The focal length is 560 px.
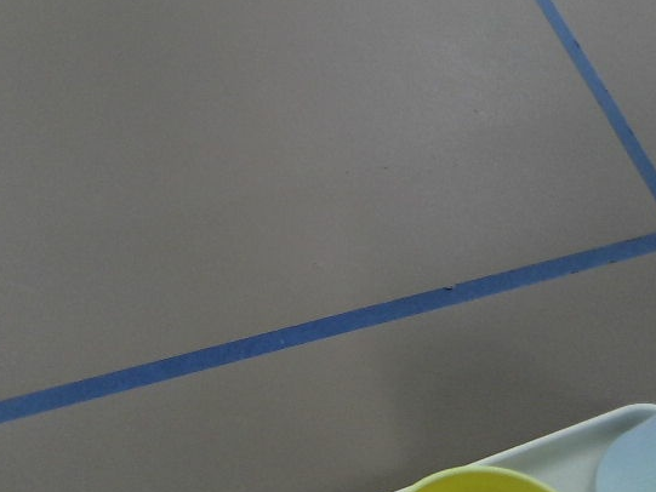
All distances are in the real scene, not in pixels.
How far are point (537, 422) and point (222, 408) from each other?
5.66 inches

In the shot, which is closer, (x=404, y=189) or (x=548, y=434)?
(x=548, y=434)

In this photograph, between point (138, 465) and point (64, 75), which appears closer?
point (138, 465)

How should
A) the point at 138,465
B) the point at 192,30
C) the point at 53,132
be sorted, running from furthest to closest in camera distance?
the point at 192,30 → the point at 53,132 → the point at 138,465

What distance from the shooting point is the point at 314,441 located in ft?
0.818

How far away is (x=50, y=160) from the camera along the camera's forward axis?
0.307m

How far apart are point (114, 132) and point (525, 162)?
23.2cm

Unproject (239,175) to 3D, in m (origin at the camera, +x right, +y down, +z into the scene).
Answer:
(-0.048, -0.039, 0.308)

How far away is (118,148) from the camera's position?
312 mm

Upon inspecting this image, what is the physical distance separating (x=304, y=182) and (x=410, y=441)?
0.144m

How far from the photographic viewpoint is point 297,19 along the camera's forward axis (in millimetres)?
361

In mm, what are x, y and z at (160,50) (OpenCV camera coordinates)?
(-102, -119, 345)

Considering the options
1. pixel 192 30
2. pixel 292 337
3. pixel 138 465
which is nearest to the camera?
pixel 138 465

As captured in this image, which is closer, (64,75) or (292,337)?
(292,337)

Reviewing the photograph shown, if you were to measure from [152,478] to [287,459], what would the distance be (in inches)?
2.32

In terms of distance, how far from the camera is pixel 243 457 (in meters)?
0.245

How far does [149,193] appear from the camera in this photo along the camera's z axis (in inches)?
11.84

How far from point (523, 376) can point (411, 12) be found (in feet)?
0.782

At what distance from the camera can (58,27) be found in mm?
349

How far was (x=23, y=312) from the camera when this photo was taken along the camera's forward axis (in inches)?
10.58

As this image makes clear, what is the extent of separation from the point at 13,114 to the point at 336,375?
234 millimetres

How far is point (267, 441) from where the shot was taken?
248 millimetres

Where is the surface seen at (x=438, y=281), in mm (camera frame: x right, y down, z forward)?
(56, 18, 286)
